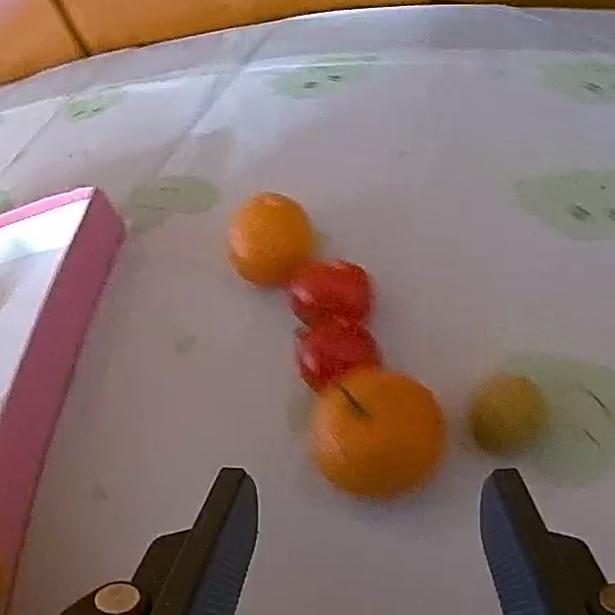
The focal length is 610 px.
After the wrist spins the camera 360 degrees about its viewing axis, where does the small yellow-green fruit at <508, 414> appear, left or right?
Right

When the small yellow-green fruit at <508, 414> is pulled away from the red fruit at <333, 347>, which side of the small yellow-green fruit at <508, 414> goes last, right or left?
Left

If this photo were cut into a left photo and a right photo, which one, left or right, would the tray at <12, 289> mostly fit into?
Left

